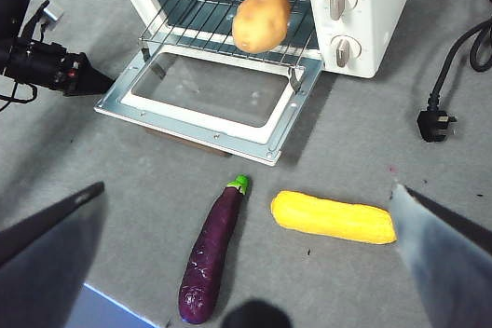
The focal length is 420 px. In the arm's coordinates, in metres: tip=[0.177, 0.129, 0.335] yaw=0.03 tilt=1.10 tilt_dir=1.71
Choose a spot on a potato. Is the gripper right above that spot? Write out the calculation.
Potato: at (260, 21)
Going straight down, the gripper lands: below the image
Offset right in the image: about -0.024 m
Offset up in the image: about 0.328 m
Image right, in the arm's axes = (cos(yaw), sin(yaw)) = (cos(0.03), sin(0.03)) = (1.000, 0.030)
Image up, in the arm's axes = (-sin(yaw), cos(yaw)) = (-0.030, 1.000)
Move = offset right * image right + offset up * image up = -0.024 * (1.000, 0.030) + 0.328 * (-0.030, 1.000) = (-0.034, 0.327) m
Goal = tip + move = (0.177, 0.129) + (-0.034, 0.327) = (0.143, 0.456) m
Length of the move = sqrt((-0.034)^2 + 0.327^2) = 0.329 m
Lined up (within 0.02 m)? 0.329 >= 0.02, so no
